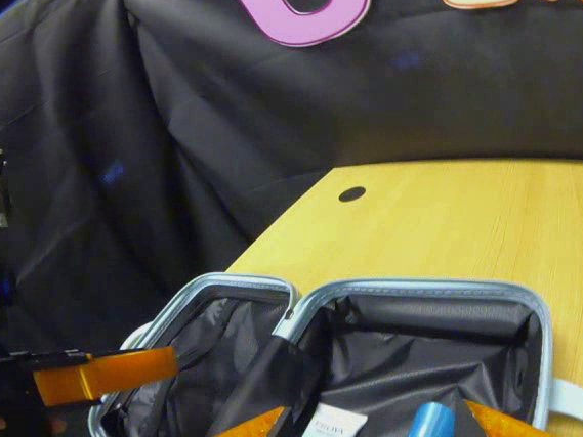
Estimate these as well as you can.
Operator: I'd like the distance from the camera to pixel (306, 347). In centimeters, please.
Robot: 31.6 centimeters.
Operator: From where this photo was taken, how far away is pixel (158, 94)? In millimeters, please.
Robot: 856 millimeters.
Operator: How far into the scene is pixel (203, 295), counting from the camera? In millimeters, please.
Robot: 519 millimeters.
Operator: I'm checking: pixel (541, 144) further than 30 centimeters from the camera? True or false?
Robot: True.
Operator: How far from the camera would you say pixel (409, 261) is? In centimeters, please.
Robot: 43.0 centimeters.
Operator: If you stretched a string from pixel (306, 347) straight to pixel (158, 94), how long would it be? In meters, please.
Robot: 0.892 meters.
